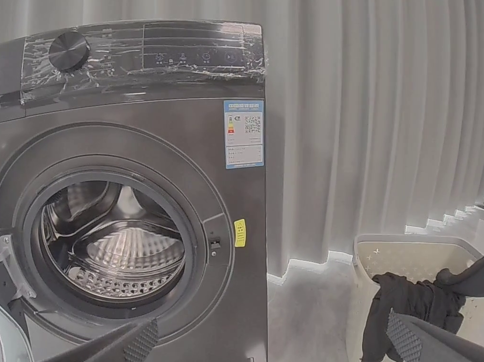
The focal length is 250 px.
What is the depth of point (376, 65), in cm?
91.7
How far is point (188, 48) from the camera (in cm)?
31.7
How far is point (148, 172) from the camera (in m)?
0.363
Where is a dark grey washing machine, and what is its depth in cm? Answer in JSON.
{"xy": [104, 151], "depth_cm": 32.8}
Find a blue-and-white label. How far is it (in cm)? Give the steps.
Pixel: (244, 116)
Opposite edges: (243, 100), (243, 167)
Apparent size = 167 - 100 = 67 px
Physical size ≈ 10.9 cm
Depth = focal length × physical size / apparent size = 250 × 10.9 / 67 = 40.7 cm
